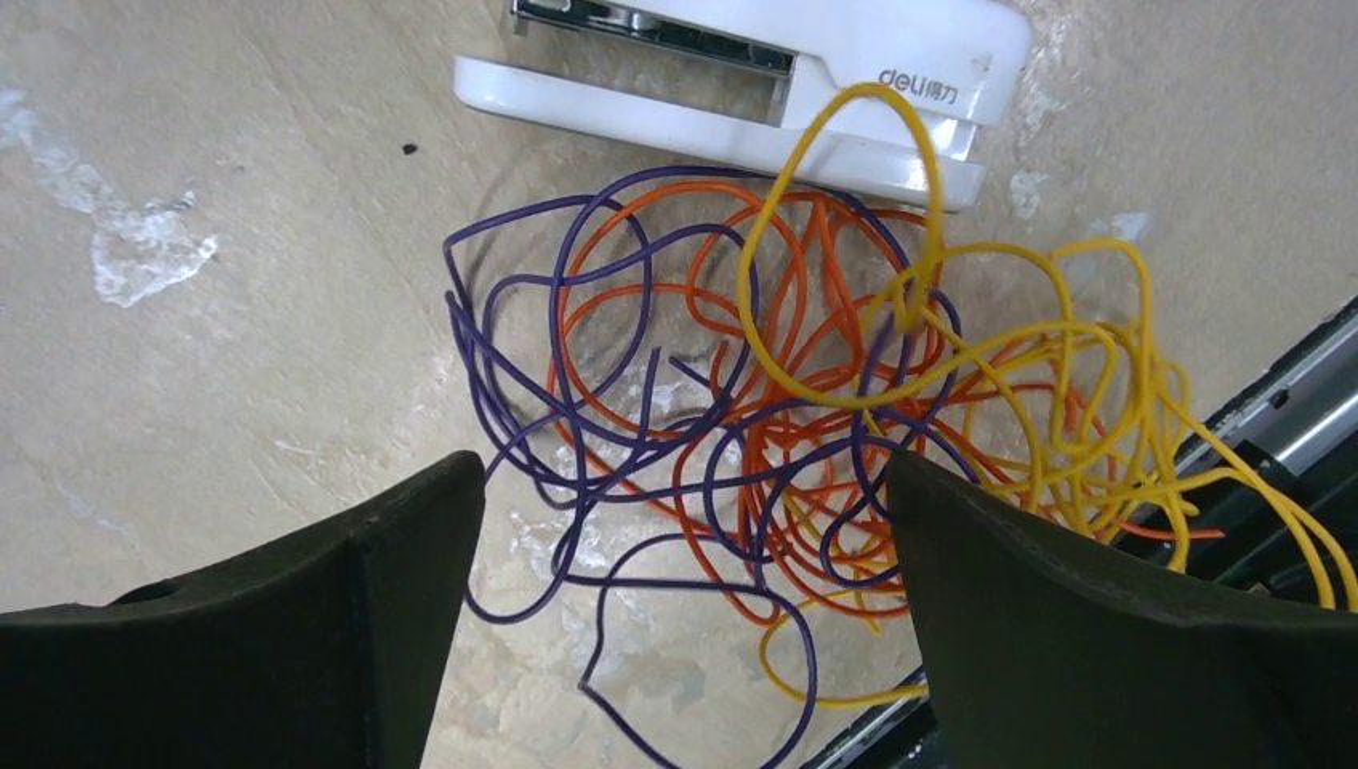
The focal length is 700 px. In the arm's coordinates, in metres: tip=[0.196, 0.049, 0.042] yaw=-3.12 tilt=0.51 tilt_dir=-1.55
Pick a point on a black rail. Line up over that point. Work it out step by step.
Black rail: pixel (1281, 433)
Going straight down, the gripper lands at: (685, 404)
Gap right in the image ≈ 0.165 m
Gap up in the image ≈ -0.011 m
Image right, in the arm's axes = (cos(yaw), sin(yaw)) = (cos(-3.12), sin(-3.12)) = (-1.000, -0.022)
Image up, in the arm's axes = (-sin(yaw), cos(yaw)) = (0.022, -1.000)
Move = gap right * image right + gap up * image up = 0.165 * (-1.000, -0.022) + (-0.011) * (0.022, -1.000) = (-0.165, 0.007) m
New position = tip + move = (0.196, 0.049) + (-0.165, 0.007) = (0.031, 0.056) m
Distance to move = sqrt((-0.165)^2 + 0.007^2) = 0.165 m
Lined up before moving (within 0.02 m)? 0.165 >= 0.02, so no
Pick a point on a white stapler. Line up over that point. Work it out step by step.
White stapler: pixel (819, 96)
Going straight down, the gripper lands at: (685, 404)
Gap right in the image ≈ 0.025 m
Gap up in the image ≈ 0.073 m
Image right, in the arm's axes = (cos(yaw), sin(yaw)) = (cos(-3.12), sin(-3.12)) = (-1.000, -0.022)
Image up, in the arm's axes = (-sin(yaw), cos(yaw)) = (0.022, -1.000)
Move = gap right * image right + gap up * image up = 0.025 * (-1.000, -0.022) + 0.073 * (0.022, -1.000) = (-0.023, -0.074) m
New position = tip + move = (0.196, 0.049) + (-0.023, -0.074) = (0.173, -0.025) m
Distance to move = sqrt((-0.023)^2 + (-0.074)^2) = 0.077 m
Lined up before moving (within 0.02 m)? 0.077 >= 0.02, so no
